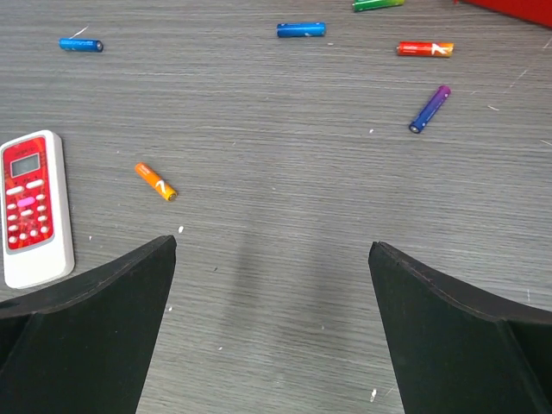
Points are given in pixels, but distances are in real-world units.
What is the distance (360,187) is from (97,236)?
0.219 metres

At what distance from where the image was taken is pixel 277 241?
0.260m

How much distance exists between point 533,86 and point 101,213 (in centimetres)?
36.5

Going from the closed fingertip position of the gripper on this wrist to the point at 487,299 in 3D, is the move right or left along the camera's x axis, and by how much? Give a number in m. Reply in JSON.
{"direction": "right", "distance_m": 0.056}

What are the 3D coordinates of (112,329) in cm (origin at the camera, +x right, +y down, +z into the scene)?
(-4.7, 3.5, 9.5)

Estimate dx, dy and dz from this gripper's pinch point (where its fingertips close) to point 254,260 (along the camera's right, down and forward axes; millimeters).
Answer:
(-14, 23, 109)

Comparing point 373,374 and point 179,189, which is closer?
point 373,374

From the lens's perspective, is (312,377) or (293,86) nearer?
(312,377)

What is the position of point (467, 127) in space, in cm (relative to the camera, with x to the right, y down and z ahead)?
(14.8, -6.2, 26.1)

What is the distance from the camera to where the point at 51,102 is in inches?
12.66

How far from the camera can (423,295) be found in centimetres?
9.6

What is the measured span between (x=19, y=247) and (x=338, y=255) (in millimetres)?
254

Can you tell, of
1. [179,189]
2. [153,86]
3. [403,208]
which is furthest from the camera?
[153,86]

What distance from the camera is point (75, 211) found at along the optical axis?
29.0 centimetres

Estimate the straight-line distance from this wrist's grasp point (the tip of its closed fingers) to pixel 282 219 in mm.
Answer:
114

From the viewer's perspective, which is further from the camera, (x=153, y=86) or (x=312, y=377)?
(x=153, y=86)

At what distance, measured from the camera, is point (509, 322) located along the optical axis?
0.206 ft

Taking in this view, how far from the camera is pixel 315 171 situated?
0.883 feet

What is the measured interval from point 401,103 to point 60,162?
11.69 inches

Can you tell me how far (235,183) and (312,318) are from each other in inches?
4.76

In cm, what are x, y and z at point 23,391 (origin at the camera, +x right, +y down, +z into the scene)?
(-5.0, 3.6, 6.6)

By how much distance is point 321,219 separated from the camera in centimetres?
25.9

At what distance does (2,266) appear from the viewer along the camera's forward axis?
28.7 centimetres

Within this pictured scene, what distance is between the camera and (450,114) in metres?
0.265

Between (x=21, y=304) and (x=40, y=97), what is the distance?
1.080 feet

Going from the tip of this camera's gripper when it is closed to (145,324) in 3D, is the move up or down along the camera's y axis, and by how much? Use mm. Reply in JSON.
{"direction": "down", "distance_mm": 24}

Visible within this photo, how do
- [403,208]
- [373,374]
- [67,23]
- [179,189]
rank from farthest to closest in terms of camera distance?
1. [67,23]
2. [179,189]
3. [403,208]
4. [373,374]
